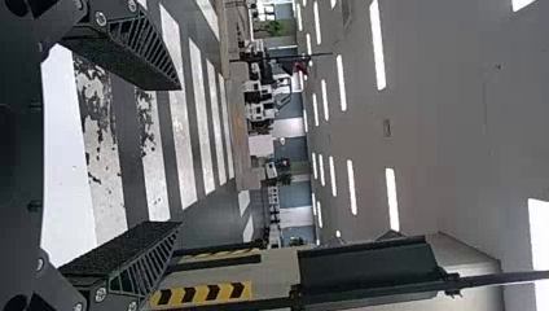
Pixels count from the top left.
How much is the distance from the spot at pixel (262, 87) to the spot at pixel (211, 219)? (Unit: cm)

roughly 658.3 cm

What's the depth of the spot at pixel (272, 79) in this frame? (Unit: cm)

roughly 1021.6 cm

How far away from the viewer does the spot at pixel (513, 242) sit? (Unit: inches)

roughly 77.2 in

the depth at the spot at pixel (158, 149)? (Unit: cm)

roughly 261.5 cm

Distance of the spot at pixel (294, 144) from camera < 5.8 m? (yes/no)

no

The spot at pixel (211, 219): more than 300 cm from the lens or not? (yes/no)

yes

